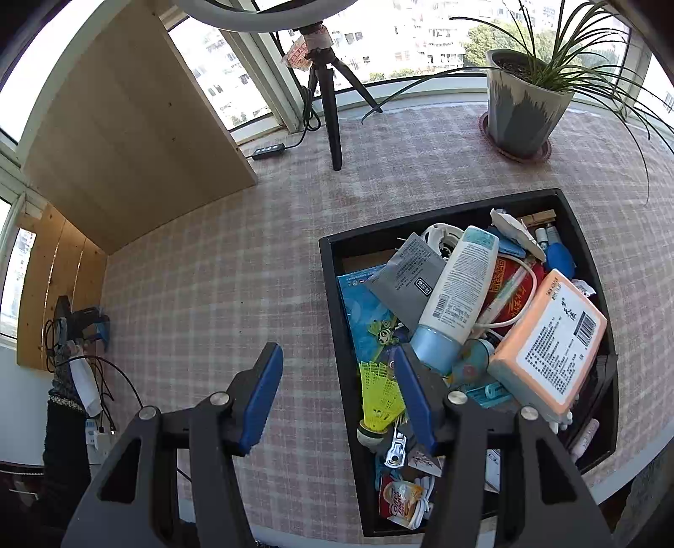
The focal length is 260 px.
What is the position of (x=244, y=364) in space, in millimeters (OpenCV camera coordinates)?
(-127, 114, 325)

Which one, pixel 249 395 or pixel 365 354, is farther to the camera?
pixel 365 354

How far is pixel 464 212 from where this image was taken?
257 millimetres

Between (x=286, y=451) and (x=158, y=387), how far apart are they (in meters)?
0.272

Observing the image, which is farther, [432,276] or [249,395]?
[432,276]

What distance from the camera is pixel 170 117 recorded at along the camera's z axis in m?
0.271

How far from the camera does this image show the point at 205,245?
410 millimetres

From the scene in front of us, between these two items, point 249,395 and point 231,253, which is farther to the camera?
point 231,253

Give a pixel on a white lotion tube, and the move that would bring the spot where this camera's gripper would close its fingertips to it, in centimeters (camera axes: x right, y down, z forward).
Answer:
[458,291], offset (10.3, -2.8, 7.8)

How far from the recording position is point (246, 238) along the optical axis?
386 mm

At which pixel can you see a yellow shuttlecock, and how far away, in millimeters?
(378, 396), 210 millimeters

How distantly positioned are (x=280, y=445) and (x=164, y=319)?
0.303 meters

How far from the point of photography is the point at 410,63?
1.121ft

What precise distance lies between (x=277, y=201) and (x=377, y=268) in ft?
0.713

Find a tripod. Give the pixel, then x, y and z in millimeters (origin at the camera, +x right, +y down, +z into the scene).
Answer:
(329, 92), at (-12, -253, 283)

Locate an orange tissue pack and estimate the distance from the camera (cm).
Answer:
(551, 342), 15.3 cm

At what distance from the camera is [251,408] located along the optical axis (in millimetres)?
73

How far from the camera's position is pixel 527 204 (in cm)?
24.6

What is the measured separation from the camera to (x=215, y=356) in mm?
342

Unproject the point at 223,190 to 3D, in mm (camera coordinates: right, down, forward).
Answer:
(-209, -165, 421)

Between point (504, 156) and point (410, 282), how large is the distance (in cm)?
27.8

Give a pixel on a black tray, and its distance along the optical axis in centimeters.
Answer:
(332,269), 27.8 centimeters

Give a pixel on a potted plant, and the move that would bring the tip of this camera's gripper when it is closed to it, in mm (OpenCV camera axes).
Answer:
(522, 106), offset (228, -255, 76)
